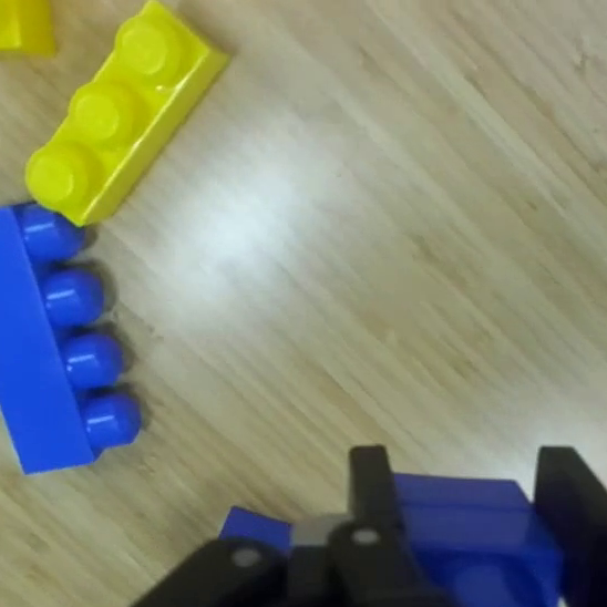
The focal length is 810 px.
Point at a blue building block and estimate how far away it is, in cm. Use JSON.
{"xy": [30, 297], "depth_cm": 37.2}
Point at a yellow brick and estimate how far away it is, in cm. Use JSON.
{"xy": [129, 109], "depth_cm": 32.3}
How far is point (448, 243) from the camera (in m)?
0.380
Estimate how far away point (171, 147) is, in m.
0.377
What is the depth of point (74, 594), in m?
0.456
